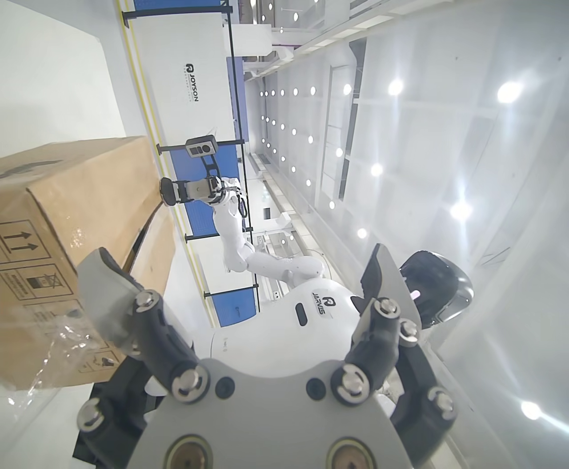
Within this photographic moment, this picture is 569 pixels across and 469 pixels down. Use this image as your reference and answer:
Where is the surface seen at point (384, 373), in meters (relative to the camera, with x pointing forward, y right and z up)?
(0.061, 0.033, -0.040)

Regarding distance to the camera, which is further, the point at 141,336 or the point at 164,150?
the point at 164,150

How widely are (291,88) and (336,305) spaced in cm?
740.4

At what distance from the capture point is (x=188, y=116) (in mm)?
2628

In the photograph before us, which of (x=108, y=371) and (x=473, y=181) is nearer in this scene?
(x=108, y=371)

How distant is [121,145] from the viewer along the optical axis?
0.27 m

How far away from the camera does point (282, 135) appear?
7.22 m

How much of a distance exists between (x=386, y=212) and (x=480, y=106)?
2.26m

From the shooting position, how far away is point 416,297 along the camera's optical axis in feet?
1.74

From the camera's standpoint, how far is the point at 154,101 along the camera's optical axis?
8.176ft

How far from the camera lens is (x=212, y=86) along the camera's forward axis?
251.0 centimetres

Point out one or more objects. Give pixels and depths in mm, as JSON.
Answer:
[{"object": "box", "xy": [76, 195], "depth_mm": 171}]

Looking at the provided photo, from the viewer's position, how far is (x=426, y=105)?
137.92 inches

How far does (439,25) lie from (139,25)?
4.43 metres

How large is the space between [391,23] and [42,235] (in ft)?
19.10

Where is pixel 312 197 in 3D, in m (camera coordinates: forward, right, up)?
(6.571, 1.247, 1.250)

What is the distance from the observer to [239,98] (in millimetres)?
2726

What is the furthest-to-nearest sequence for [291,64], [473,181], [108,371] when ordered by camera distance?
[291,64] → [473,181] → [108,371]
